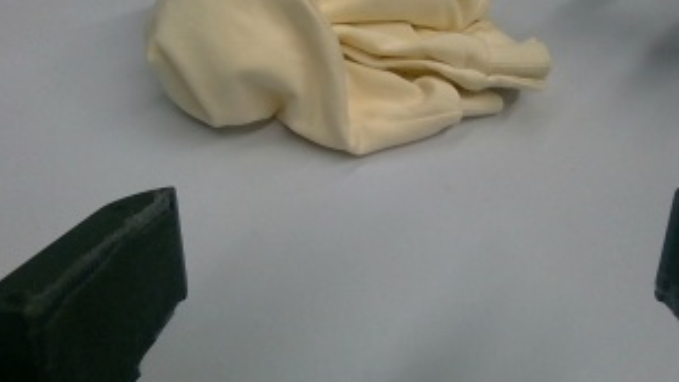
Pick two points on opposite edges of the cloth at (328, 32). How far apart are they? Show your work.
Actual size ≈ 19.9 cm
Endpoints: (154, 17), (547, 53)
Size in the image = √((547 − 154)² + (53 − 17)²) = 395 px
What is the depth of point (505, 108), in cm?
28.7
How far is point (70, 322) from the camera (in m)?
0.057
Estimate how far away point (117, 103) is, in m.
0.248
